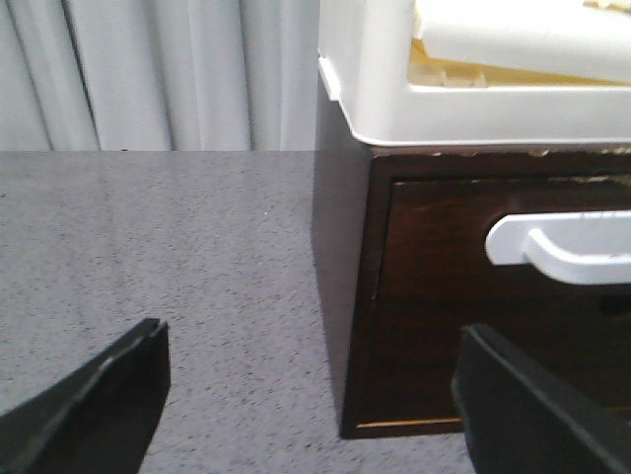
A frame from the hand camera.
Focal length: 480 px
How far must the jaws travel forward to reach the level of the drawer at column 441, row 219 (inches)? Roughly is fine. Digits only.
6
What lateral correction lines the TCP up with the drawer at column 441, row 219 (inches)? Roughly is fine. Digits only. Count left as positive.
-3
